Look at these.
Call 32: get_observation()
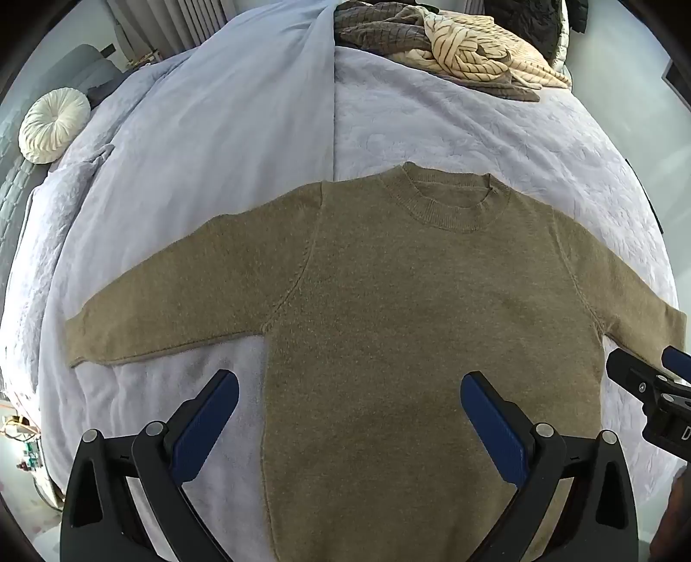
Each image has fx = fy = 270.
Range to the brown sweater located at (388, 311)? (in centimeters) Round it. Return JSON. {"answer_cm": 26}
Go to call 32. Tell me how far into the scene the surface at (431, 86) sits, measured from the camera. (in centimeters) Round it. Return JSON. {"answer_cm": 33}
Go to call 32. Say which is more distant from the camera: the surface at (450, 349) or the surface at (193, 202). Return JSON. {"answer": "surface at (193, 202)"}
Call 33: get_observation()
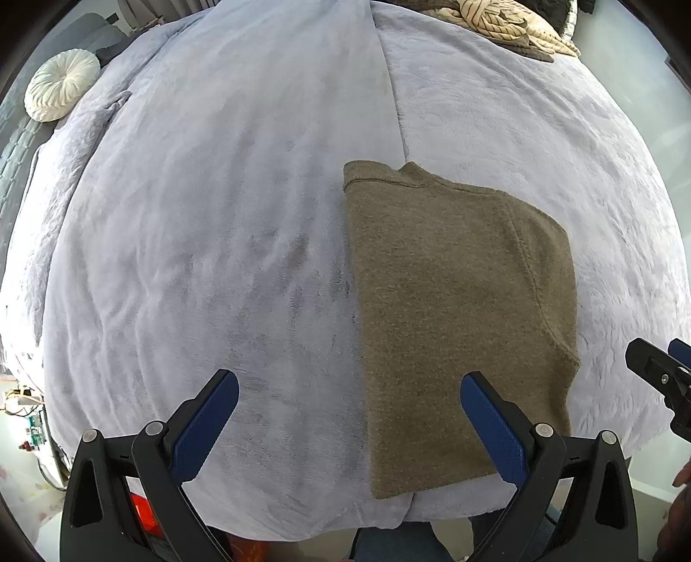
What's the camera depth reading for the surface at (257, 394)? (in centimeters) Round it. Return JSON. {"answer_cm": 29}
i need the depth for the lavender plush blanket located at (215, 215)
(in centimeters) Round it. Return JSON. {"answer_cm": 33}
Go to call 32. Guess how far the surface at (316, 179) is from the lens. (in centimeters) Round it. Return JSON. {"answer_cm": 31}
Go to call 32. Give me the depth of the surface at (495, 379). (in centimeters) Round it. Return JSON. {"answer_cm": 23}
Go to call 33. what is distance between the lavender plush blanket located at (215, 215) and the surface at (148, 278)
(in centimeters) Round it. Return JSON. {"answer_cm": 15}
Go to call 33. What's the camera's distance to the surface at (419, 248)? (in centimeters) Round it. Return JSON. {"answer_cm": 29}
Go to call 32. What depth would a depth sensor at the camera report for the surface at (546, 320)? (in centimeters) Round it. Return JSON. {"answer_cm": 24}
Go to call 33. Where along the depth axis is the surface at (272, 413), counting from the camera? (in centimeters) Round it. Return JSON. {"answer_cm": 29}
